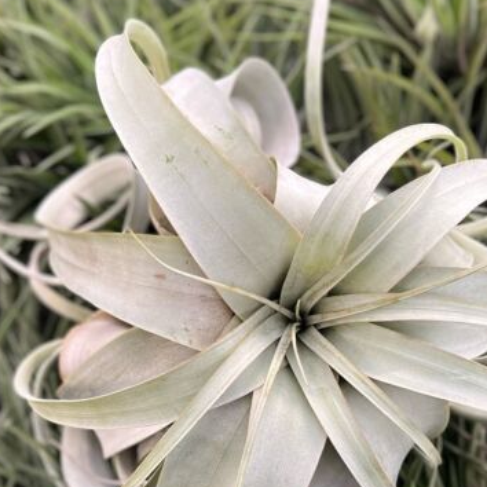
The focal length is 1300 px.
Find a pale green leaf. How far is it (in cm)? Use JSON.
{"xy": [193, 182], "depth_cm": 46.1}
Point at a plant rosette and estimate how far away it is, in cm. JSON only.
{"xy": [263, 312], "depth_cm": 47.5}
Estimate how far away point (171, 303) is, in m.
0.480
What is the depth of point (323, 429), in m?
0.471
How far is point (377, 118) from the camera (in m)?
0.590
